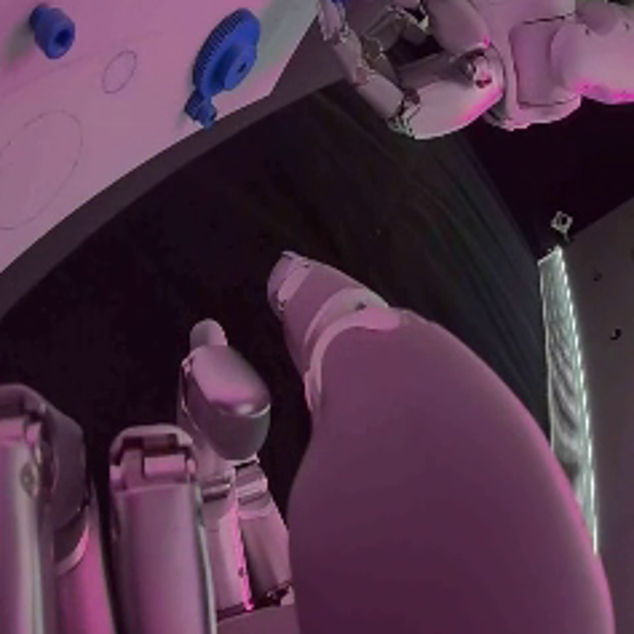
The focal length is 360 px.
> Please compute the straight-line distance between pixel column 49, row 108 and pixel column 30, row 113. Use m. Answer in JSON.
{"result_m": 0.012}
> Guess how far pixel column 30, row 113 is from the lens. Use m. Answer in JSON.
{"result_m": 0.138}
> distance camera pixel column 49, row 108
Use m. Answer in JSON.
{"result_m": 0.148}
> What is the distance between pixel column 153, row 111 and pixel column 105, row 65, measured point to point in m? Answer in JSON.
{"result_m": 0.072}
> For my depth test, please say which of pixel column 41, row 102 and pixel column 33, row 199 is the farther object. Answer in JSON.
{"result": "pixel column 33, row 199"}
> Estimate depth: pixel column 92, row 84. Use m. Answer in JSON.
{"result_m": 0.168}
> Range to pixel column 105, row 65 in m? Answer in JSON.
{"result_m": 0.168}
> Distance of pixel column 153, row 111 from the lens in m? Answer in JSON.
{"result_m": 0.240}
